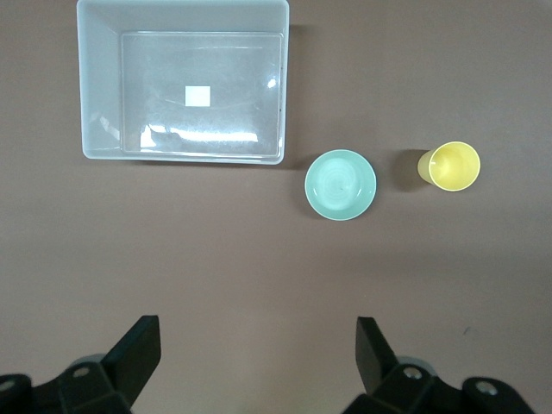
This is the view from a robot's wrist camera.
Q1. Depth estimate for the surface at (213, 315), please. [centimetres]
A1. 65.4 cm.

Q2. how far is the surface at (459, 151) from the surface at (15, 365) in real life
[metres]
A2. Somewhere around 0.958 m.

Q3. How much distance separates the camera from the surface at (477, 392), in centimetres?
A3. I'd say 9.3 cm.

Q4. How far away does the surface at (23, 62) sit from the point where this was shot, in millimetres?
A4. Around 612 mm.

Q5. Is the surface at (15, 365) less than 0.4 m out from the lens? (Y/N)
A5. N.

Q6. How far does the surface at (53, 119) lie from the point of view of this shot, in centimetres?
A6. About 62.2 cm from the camera.

